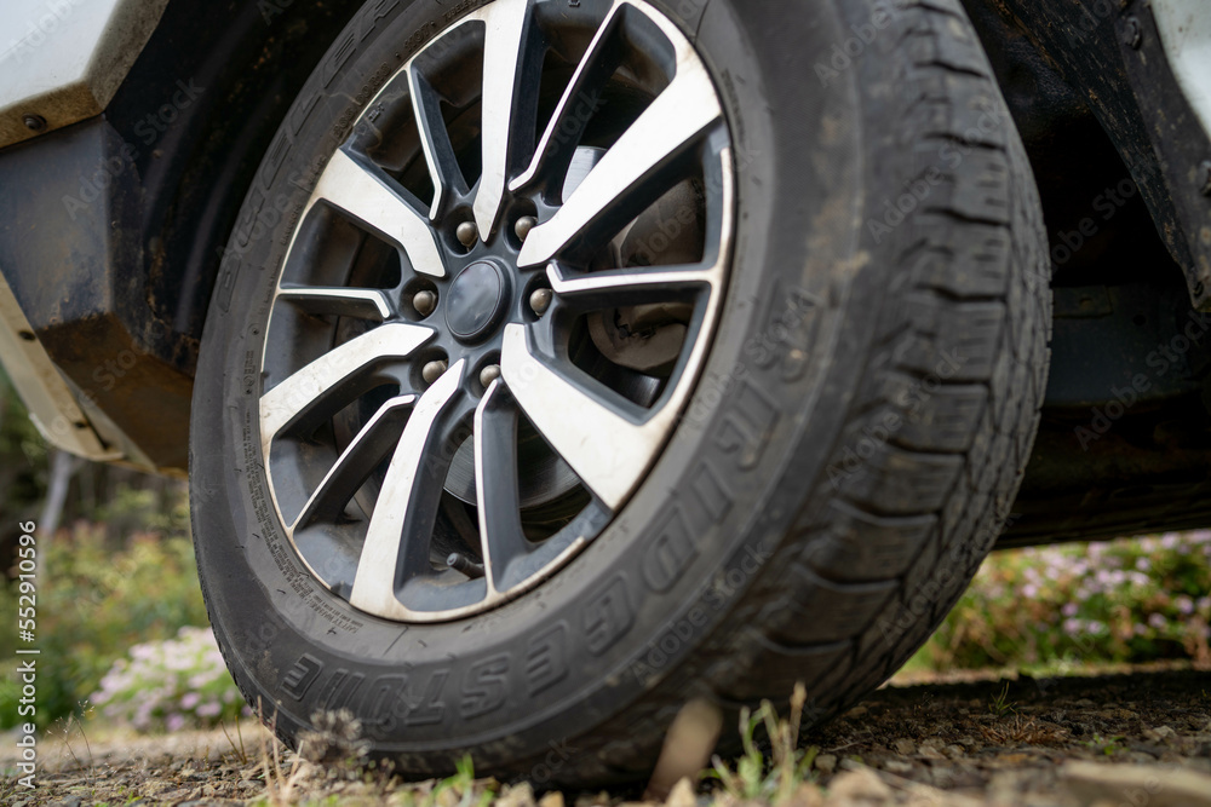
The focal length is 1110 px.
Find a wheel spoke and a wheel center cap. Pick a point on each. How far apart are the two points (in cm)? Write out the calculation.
Wheel spoke: pixel (407, 505), depth ≈ 85.9 cm
Wheel center cap: pixel (475, 300), depth ≈ 88.6 cm
Difference in the image plane ≈ 16.9 cm
Depth difference = 88.6 − 85.9 = 2.7 cm
Distance = √(difference in the image plane² + depth difference²) = √(16.9² + 2.7²) = 17.1 cm
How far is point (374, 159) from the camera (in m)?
1.019
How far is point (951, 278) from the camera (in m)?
0.675
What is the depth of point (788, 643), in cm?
67.9
